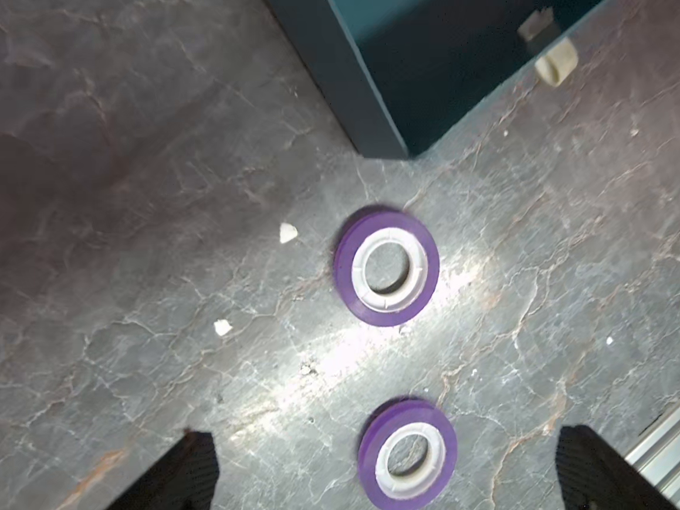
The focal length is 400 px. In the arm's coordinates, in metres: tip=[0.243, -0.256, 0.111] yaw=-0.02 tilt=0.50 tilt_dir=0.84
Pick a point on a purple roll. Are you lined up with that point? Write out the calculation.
Purple roll: pixel (398, 494)
Spot straight below the gripper: (316, 316)
Offset right in the picture ~ 0.040 m
Offset up in the picture ~ -0.093 m
Picture right, in the arm's axes = (cos(yaw), sin(yaw)) = (cos(-0.02), sin(-0.02)) = (1.000, -0.020)
Picture up, in the arm's axes = (-sin(yaw), cos(yaw)) = (0.020, 1.000)
Move = offset right * picture right + offset up * picture up = 0.040 * (1.000, -0.020) + (-0.093) * (0.020, 1.000) = (0.038, -0.094) m
Target = tip + move = (0.243, -0.256) + (0.038, -0.094) = (0.281, -0.350) m
Distance to move = sqrt(0.038**2 + (-0.094)**2) = 0.101 m
Lined up (within 0.02 m)? 0.101 >= 0.02, so no
